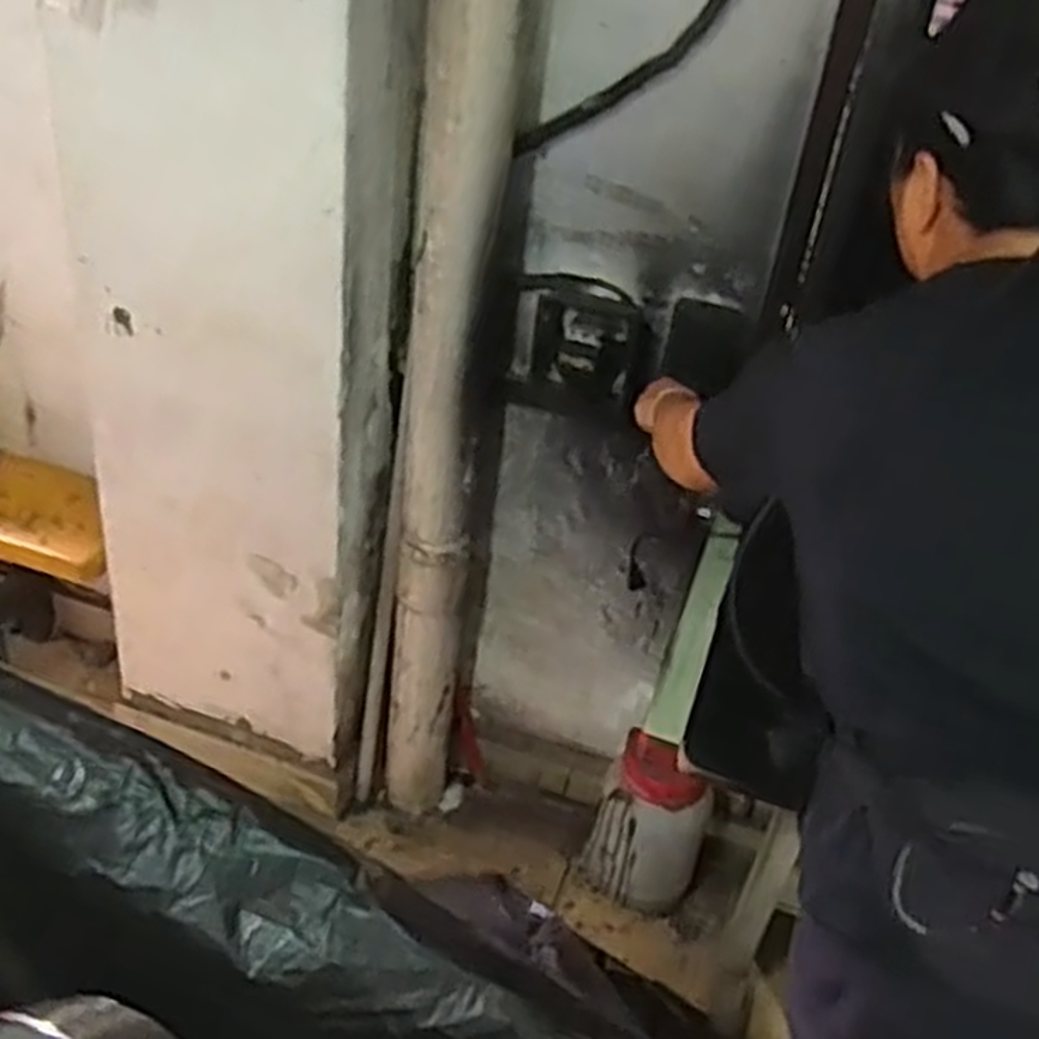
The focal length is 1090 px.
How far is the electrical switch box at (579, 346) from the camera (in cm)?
151.6
